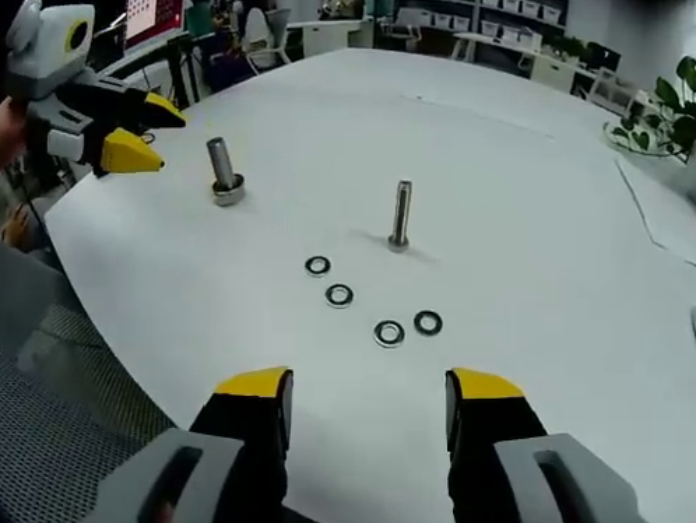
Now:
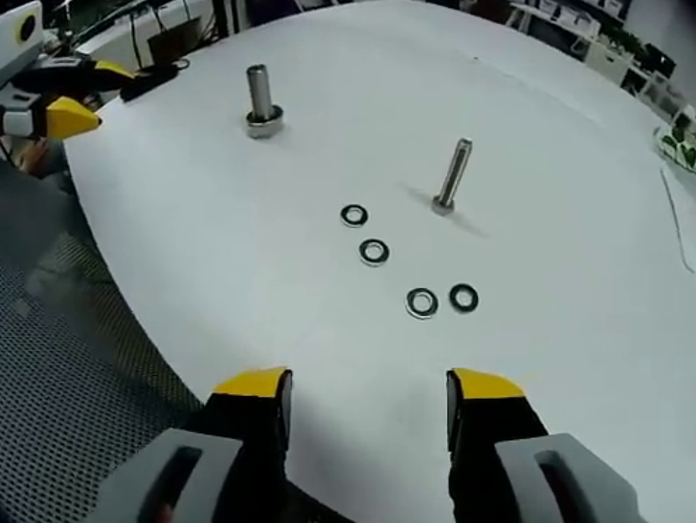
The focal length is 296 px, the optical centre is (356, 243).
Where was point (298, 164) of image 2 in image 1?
[262, 225]
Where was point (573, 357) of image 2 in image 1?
[549, 356]
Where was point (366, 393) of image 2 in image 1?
[349, 421]
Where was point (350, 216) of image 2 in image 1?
[314, 266]
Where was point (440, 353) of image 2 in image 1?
[412, 375]
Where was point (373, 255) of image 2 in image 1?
[339, 298]
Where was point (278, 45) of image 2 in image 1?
[234, 113]
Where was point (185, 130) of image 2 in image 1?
[156, 203]
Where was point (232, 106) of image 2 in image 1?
[197, 178]
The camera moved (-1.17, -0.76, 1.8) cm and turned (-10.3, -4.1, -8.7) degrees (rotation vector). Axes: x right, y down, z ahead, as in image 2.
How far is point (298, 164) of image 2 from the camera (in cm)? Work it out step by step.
Same point in image 1: (262, 225)
Lens distortion: small
With the camera's turn undone = (262, 225) rotated by (10.3, 4.1, 8.7) degrees = (290, 159)
Shift in x = 290 - 298 = -8 px, too small to triangulate
Depth by eye: about 23.6 cm
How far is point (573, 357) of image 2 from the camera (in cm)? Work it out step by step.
Same point in image 1: (549, 356)
Lens distortion: too large to triangulate
Depth by eye: about 14.7 cm
